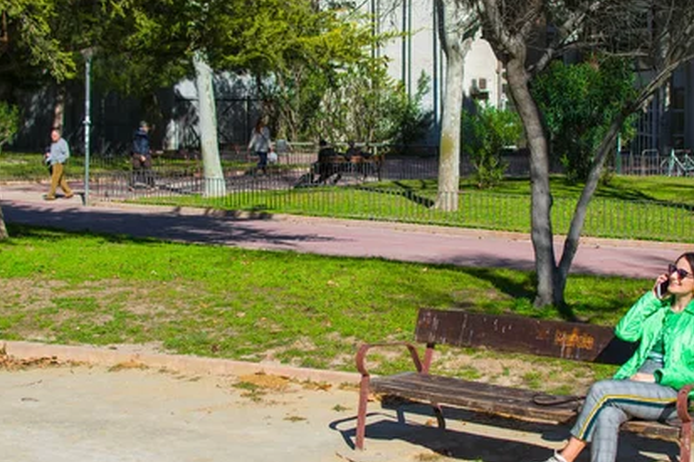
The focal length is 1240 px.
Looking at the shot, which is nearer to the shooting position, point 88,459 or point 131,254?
point 88,459

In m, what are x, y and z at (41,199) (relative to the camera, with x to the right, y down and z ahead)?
(-7.14, -0.75, 29.34)

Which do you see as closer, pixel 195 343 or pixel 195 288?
pixel 195 343

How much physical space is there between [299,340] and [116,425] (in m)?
3.05

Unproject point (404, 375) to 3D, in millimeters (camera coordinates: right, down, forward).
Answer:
(386, 975, 8383)

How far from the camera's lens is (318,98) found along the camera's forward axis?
43.7 m

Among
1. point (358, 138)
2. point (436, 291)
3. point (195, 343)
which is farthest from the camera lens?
point (358, 138)

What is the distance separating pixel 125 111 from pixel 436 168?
19.7 metres

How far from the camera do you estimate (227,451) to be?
318 inches

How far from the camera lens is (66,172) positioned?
36.2 meters

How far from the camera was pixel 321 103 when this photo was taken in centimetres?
4419

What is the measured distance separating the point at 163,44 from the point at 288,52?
232cm

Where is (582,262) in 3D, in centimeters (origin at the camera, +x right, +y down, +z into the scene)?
(346, 47, 1818)

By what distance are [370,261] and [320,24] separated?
4.12 m

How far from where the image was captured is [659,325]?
729 centimetres

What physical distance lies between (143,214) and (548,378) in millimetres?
17239

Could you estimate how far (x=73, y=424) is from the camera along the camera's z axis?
8.79 m

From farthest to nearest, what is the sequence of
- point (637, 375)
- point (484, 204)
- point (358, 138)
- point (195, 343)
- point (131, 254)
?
1. point (358, 138)
2. point (484, 204)
3. point (131, 254)
4. point (195, 343)
5. point (637, 375)

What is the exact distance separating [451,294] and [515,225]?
26.9 ft

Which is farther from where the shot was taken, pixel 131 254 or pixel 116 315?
pixel 131 254

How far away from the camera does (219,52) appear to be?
691 inches

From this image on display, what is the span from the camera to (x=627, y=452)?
799 centimetres

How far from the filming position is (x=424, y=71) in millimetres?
46154
